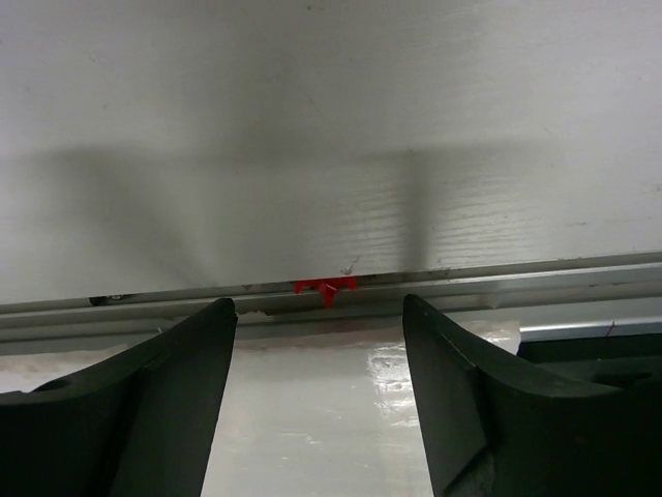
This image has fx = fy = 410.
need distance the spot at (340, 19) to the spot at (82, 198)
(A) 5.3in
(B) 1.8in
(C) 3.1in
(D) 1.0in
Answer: (C)
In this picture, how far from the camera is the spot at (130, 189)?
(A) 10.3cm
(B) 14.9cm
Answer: (A)
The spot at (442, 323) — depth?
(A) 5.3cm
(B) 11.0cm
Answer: (B)
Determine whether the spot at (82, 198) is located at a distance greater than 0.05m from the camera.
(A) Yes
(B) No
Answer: (A)
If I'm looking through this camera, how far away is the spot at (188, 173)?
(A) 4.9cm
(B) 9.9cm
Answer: (B)
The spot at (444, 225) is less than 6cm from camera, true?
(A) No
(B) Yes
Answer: (A)
